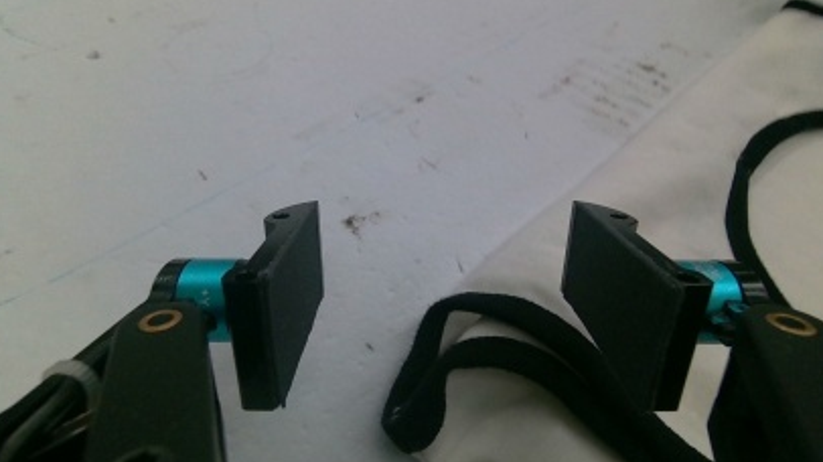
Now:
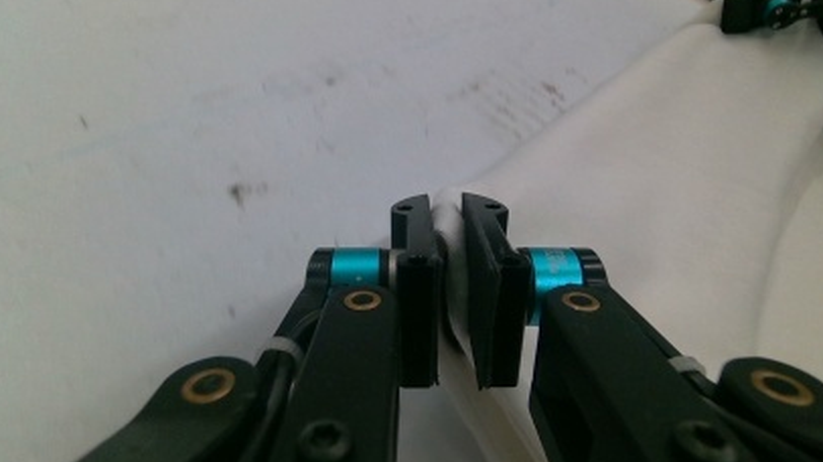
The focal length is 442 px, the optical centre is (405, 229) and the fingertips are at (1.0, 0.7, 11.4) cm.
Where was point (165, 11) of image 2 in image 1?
[254, 59]
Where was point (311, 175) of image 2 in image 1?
[419, 196]
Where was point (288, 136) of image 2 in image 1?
[390, 160]
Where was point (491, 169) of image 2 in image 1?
[603, 164]
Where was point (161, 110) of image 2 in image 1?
[267, 153]
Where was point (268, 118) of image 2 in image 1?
[367, 145]
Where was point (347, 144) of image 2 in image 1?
[449, 160]
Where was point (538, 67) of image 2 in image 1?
[629, 48]
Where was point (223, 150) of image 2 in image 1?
[331, 183]
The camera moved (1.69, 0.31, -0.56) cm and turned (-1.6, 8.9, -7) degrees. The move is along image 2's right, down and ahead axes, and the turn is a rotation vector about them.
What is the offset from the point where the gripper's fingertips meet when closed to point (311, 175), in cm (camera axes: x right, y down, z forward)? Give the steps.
Same point in image 1: (419, 196)
Lens distortion: small
Corrected for the turn = (419, 196) rotated by (1.6, -8.9, 7) degrees = (355, 181)
Parallax in x = 355 − 311 = 44 px
Pixels from centre = 355 − 405 = -50 px
Depth = (focal length × move right − pixels from centre × move ahead) / parallax = (442 × 1.69 − (-50) × (-0.56)) / 44 = (746.98 − 28) / 44 = 718.98 / 44 = 16.3 cm
Right of the camera = (x − centre x) × depth / focal length = (311 − 405) × 16.3 / 442 = -3.5 cm
Down from the camera = (y − centre y) × depth / focal length = (175 − 229) × 16.3 / 442 = -2.0 cm
From the fingertips = (right, down, depth) − fingertips = (-3.5, -2.0, 16.3) − (1.0, 0.7, 11.4) = (-4.5, -2.7, 4.9) cm
Between the fingers? no
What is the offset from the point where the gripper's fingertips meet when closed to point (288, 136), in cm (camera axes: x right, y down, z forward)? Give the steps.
Same point in image 1: (390, 160)
Lens distortion: small
Corrected for the turn = (390, 160) rotated by (1.6, -8.9, 7) degrees = (330, 140)
Parallax in x = 330 − 288 = 42 px
Pixels from centre = 330 − 405 = -75 px
Depth = (focal length × move right − pixels from centre × move ahead) / parallax = (442 × 1.69 − (-75) × (-0.56)) / 42 = (746.98 − 42) / 42 = 704.98 / 42 = 16.8 cm
Right of the camera = (x − centre x) × depth / focal length = (288 − 405) × 16.8 / 442 = -4.4 cm
Down from the camera = (y − centre y) × depth / focal length = (136 − 229) × 16.8 / 442 = -3.5 cm
From the fingertips = (right, down, depth) − fingertips = (-4.4, -3.5, 16.8) − (1.0, 0.7, 11.4) = (-5.4, -4.2, 5.4) cm
Between the fingers? no
